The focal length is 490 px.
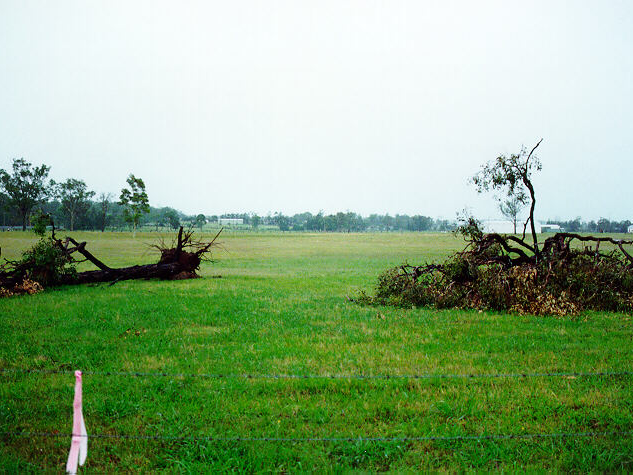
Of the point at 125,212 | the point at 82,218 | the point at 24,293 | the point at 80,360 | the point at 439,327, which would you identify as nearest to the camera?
the point at 80,360

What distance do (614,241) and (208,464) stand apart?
14.0 m

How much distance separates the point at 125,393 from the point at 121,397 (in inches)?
6.0

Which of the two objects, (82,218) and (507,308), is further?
(82,218)

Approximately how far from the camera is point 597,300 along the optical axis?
13307 mm

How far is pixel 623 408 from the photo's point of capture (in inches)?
242

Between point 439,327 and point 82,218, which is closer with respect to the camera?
point 439,327

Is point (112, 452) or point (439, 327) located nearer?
point (112, 452)

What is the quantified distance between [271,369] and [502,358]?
12.9 ft

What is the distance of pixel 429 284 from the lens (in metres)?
14.5

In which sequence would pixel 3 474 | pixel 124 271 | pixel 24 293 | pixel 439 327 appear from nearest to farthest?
pixel 3 474 < pixel 439 327 < pixel 24 293 < pixel 124 271

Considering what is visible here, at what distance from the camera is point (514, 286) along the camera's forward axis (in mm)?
13151

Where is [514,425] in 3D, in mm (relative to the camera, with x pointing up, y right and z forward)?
(-2191, 2305, 5683)

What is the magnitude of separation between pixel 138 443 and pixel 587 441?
4887mm

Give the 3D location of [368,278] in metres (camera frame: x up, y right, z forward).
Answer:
(-1.91, 2.42, 22.61)

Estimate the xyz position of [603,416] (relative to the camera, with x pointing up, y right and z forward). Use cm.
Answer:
(-216, 346, 591)

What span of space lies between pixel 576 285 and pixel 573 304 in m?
0.92

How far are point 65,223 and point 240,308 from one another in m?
26.4

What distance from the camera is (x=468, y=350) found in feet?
29.2

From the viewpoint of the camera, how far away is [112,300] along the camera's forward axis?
15.1 m

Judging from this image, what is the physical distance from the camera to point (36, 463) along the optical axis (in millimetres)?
4818

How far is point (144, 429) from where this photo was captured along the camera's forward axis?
551 centimetres

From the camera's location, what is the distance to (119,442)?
5.26 m
